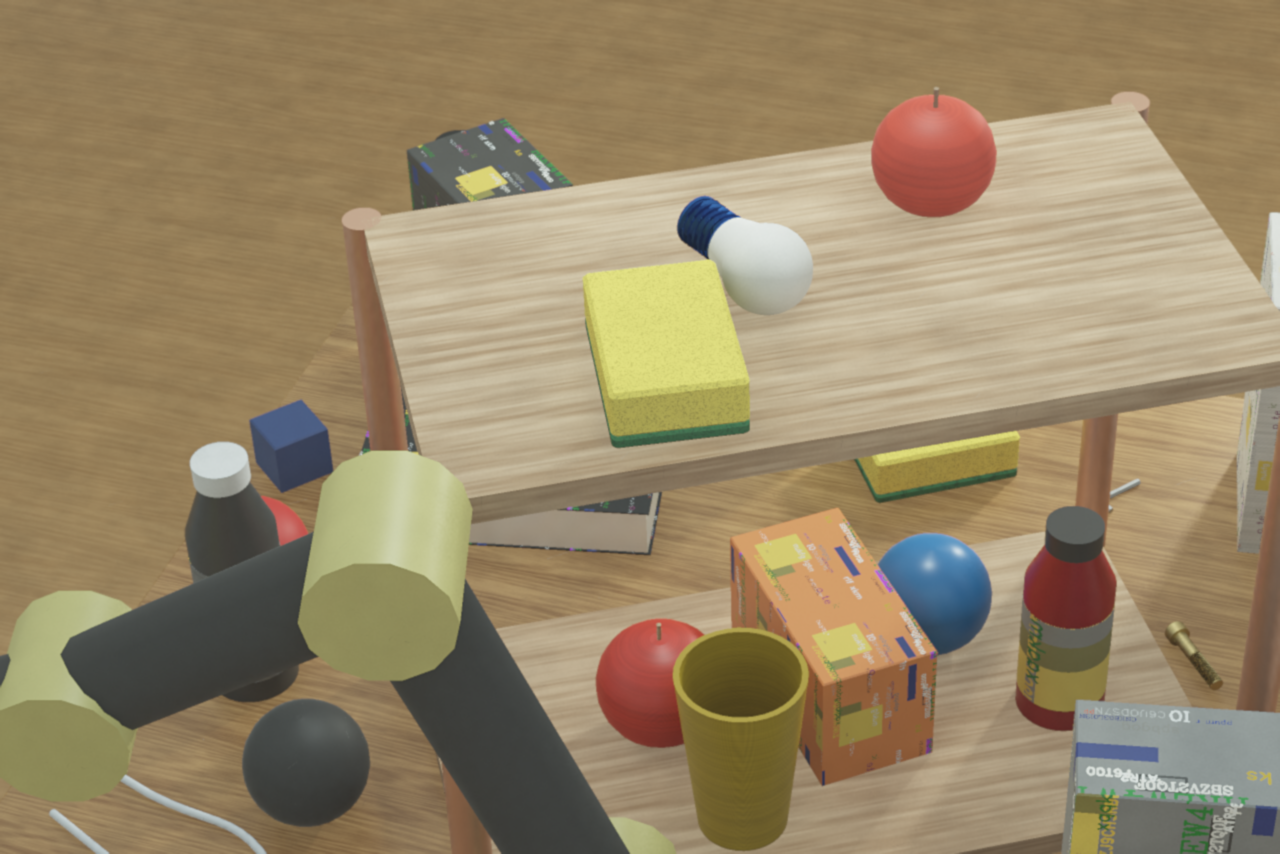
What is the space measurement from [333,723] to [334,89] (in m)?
2.263

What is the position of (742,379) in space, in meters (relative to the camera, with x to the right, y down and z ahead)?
(0.044, -0.021, 1.144)

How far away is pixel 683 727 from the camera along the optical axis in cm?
131.5

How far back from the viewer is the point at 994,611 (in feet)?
4.878

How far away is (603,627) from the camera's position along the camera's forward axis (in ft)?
4.880

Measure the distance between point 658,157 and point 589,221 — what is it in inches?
82.59

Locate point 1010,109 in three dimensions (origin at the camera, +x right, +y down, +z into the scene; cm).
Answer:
(48.1, -41.2, 343.9)

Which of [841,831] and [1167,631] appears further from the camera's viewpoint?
[1167,631]

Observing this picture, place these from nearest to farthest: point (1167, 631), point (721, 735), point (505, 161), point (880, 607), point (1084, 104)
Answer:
point (721, 735), point (880, 607), point (1167, 631), point (505, 161), point (1084, 104)

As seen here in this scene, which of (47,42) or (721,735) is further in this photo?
(47,42)

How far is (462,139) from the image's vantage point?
164.1 centimetres

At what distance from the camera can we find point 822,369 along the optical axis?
1.196m

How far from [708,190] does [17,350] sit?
1944 mm

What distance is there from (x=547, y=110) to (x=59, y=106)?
0.653 meters

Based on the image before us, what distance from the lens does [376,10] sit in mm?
3697

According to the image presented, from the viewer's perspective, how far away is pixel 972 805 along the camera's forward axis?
1.372 m

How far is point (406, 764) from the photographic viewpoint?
143.0 centimetres
